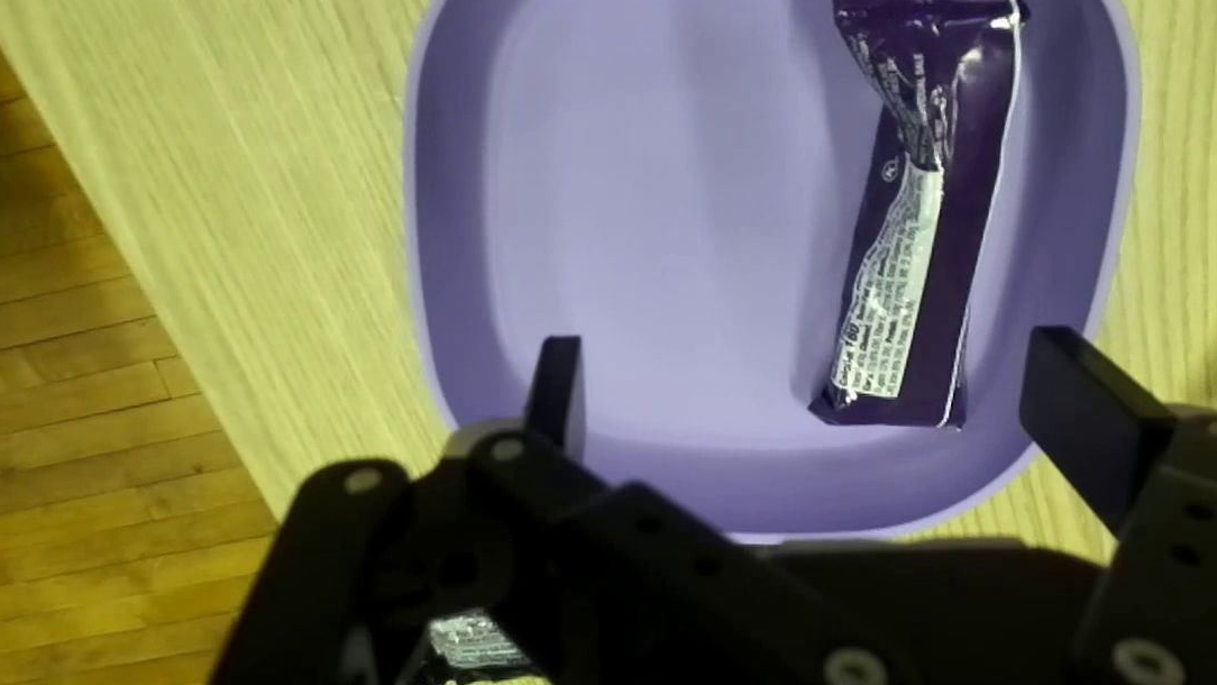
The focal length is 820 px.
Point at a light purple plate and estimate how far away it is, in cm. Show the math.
Location: (646, 102)
Opposite edges: (410, 208), (1124, 208)
Size in the image = 1124 - 410 = 714 px
True size ≈ 18.3 cm
Distance from the camera = focal length × true size / size in the image = 820 × 18.3 / 714 = 21.0 cm
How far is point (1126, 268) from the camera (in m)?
0.246
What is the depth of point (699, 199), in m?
0.240
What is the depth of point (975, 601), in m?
0.086
